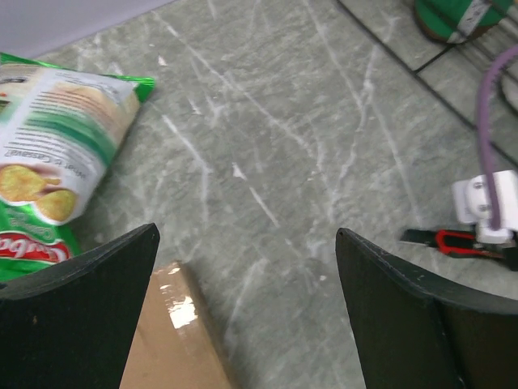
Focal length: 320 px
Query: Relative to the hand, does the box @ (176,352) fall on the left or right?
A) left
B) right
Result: A
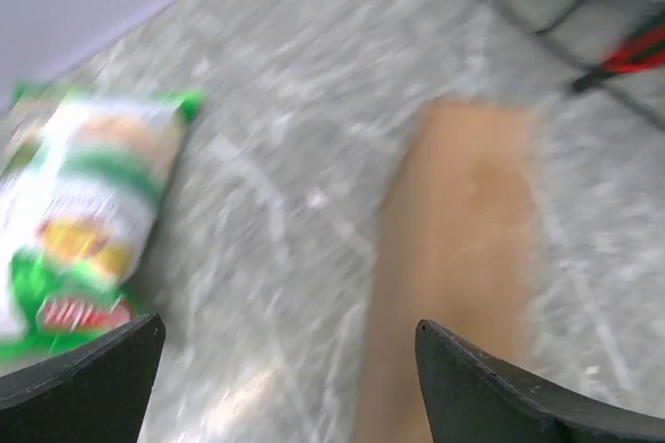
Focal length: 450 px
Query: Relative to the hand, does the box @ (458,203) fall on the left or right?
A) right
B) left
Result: A
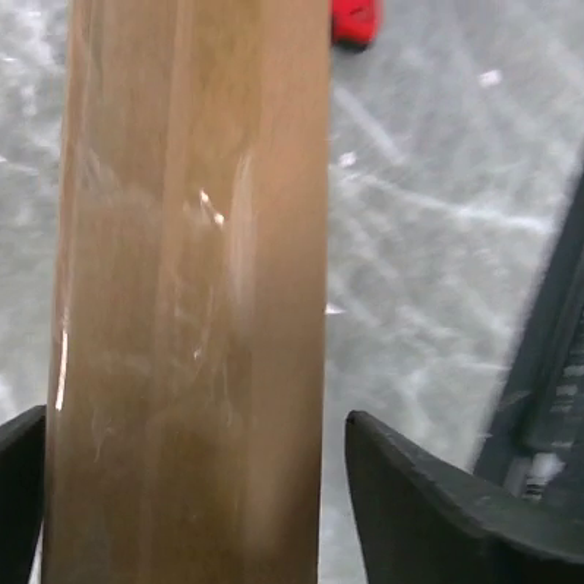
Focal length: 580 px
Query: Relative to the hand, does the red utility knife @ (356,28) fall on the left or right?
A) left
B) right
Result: B
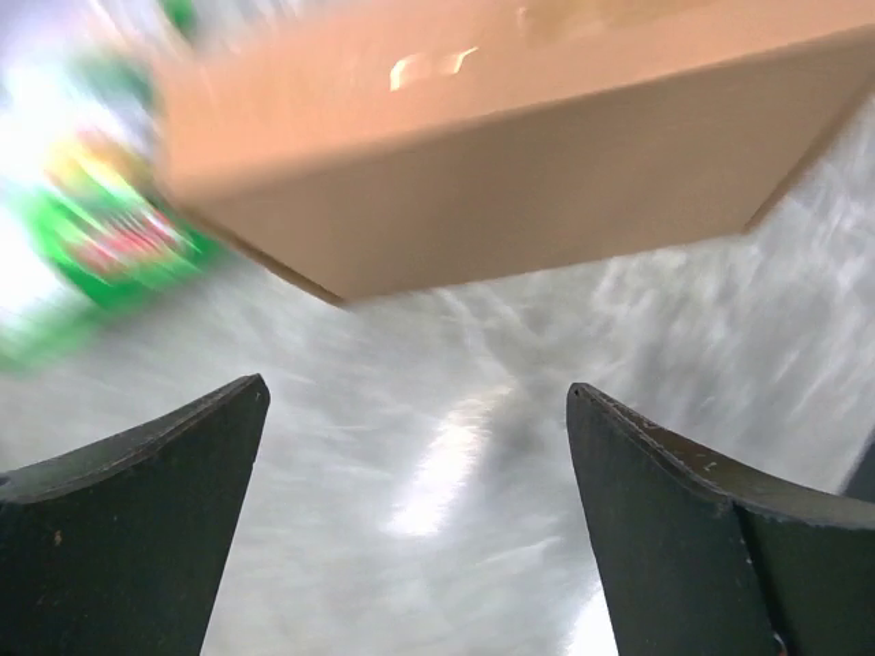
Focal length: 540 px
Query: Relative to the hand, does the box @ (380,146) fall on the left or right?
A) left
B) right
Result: A
